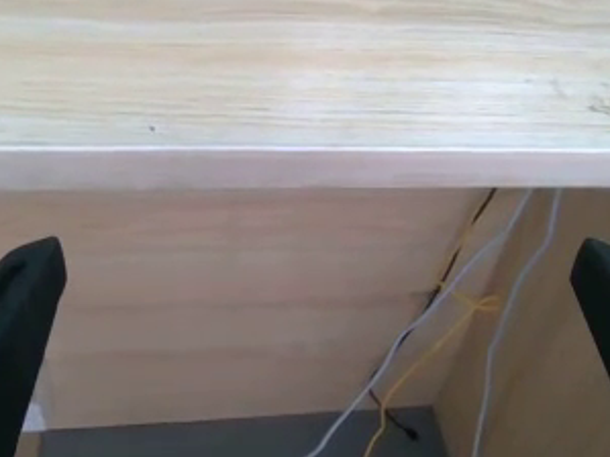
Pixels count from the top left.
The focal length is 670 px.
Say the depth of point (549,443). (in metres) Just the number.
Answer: 0.940
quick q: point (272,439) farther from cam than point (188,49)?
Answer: Yes.
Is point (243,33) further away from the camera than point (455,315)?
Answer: No.
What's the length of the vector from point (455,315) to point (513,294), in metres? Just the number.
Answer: 0.137
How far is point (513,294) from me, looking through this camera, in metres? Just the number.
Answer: 1.026
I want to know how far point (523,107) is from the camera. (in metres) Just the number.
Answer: 0.265
